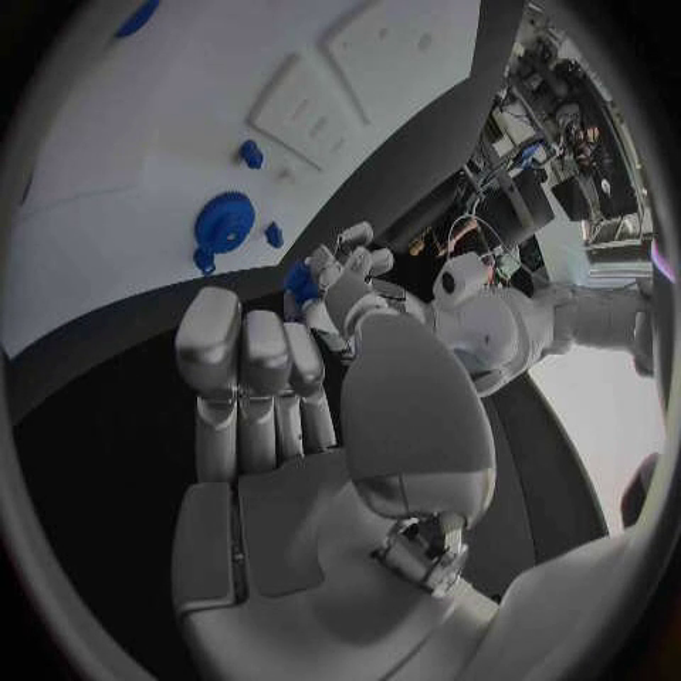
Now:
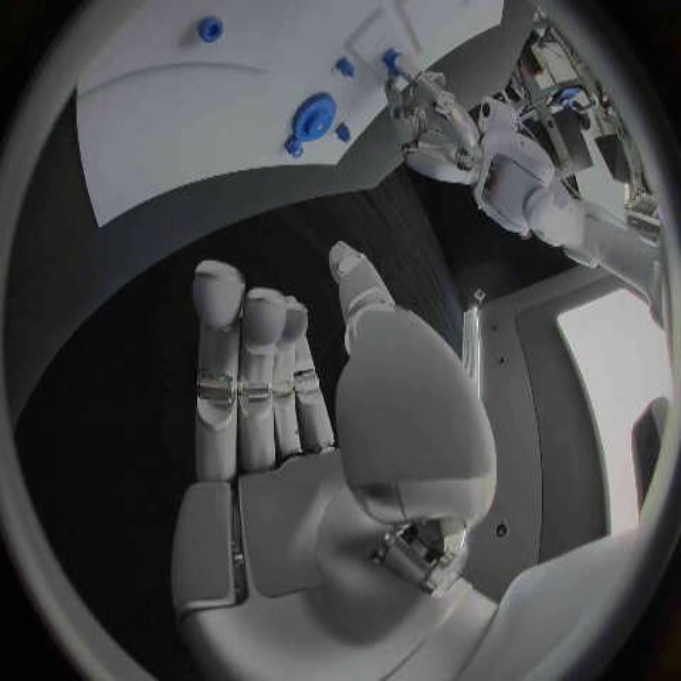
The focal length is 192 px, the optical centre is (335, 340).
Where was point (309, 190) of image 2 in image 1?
[251, 292]
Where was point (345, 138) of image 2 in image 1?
[275, 243]
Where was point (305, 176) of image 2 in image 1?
[241, 280]
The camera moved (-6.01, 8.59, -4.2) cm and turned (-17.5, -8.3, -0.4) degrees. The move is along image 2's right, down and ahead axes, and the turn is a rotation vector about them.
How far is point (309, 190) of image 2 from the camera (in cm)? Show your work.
In image 1: (251, 292)
Lens distortion: too large to triangulate
Depth by eye ≈ 39.1 cm
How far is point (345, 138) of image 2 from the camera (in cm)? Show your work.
In image 1: (275, 243)
Lens distortion: too large to triangulate
Depth by eye ≈ 23.5 cm
